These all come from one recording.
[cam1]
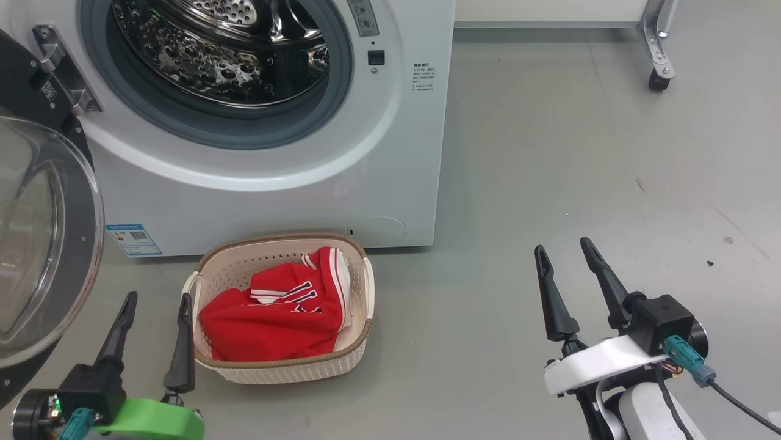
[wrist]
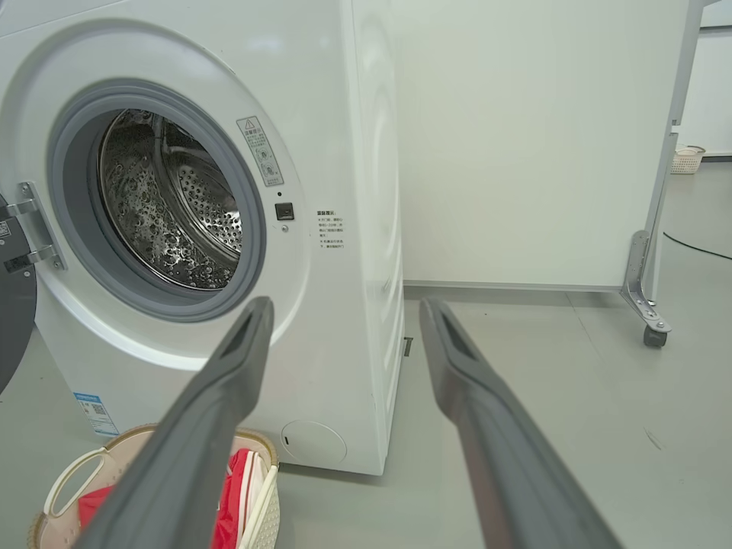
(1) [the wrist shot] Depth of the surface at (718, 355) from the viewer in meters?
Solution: 0.908 m
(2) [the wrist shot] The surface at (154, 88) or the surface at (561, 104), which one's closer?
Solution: The surface at (154, 88)
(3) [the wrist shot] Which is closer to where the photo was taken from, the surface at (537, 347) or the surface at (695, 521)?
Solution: The surface at (695, 521)
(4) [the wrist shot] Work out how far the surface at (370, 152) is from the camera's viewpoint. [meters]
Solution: 0.505 m
